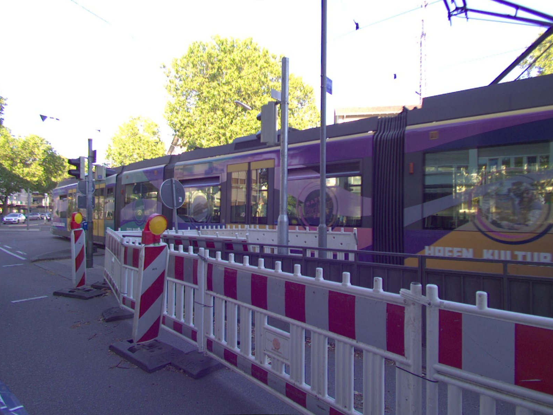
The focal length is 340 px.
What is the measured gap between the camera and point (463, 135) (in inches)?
214

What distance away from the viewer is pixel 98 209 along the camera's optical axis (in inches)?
539

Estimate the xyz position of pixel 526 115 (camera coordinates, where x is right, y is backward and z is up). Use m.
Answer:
(3.51, -5.00, 1.26)

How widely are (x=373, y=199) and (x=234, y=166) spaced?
3615 mm

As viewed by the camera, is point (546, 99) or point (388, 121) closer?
point (546, 99)

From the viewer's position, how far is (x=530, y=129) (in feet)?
16.3

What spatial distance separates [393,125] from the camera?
625 cm

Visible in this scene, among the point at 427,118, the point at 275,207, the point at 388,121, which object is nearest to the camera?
the point at 427,118

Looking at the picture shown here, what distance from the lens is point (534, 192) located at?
5.02 meters

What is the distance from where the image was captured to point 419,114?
6036 millimetres

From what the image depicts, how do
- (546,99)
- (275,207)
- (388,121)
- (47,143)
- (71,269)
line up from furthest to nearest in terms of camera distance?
1. (47,143)
2. (71,269)
3. (275,207)
4. (388,121)
5. (546,99)

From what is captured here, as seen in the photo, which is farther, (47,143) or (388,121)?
(47,143)

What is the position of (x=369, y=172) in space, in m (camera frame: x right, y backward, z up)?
(1.69, -6.37, 0.63)

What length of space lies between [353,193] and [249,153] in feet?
9.32

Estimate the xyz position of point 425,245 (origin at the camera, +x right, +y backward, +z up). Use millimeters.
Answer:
(2408, -5690, -591)

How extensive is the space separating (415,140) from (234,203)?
435 cm

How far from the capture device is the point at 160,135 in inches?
2471

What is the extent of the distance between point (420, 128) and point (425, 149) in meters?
0.41

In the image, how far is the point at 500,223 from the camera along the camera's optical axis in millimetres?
5126

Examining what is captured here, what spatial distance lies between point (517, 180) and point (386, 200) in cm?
184

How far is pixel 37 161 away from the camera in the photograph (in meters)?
64.3

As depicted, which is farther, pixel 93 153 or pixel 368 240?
pixel 93 153

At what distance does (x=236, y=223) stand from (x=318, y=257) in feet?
9.18
